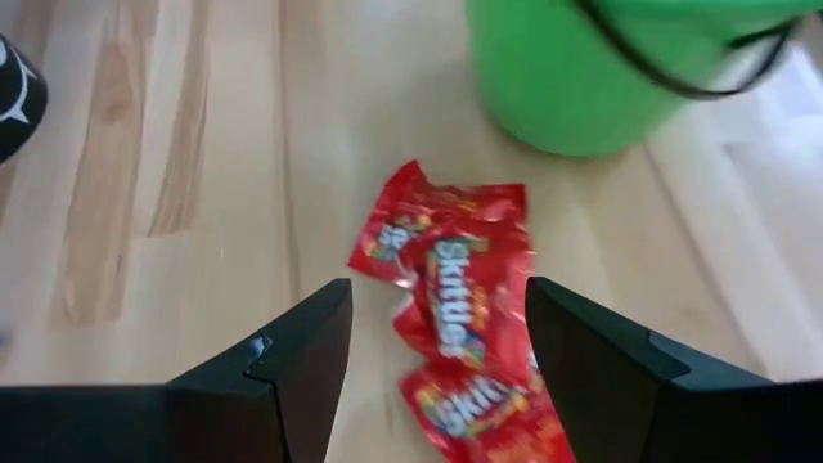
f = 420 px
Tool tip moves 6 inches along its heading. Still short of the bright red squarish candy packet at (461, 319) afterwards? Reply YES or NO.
NO
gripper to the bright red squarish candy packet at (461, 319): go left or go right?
right
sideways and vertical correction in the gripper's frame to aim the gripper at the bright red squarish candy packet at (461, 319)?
0.5 inches to the right and 1.9 inches down
